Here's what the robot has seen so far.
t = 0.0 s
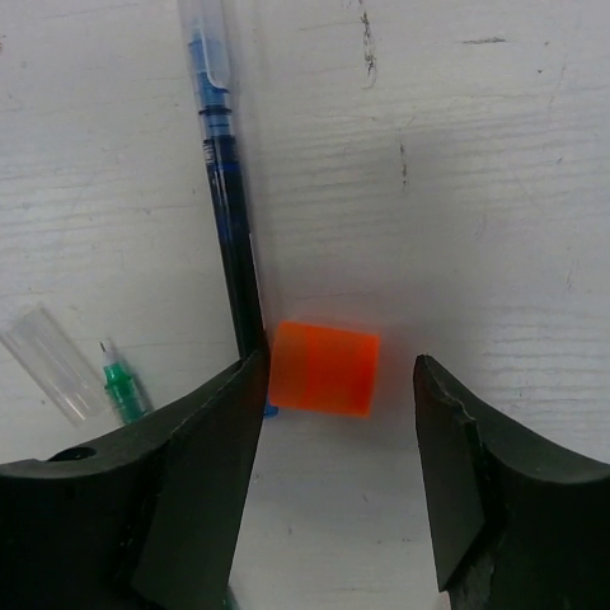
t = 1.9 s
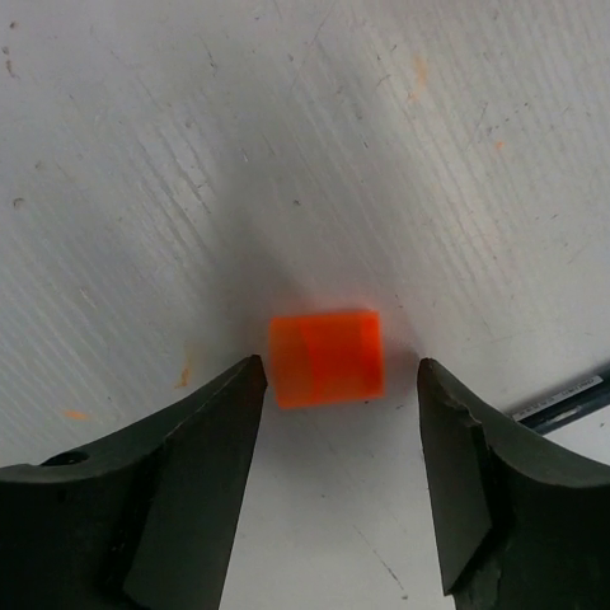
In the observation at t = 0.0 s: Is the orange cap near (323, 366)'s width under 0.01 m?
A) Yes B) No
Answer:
B
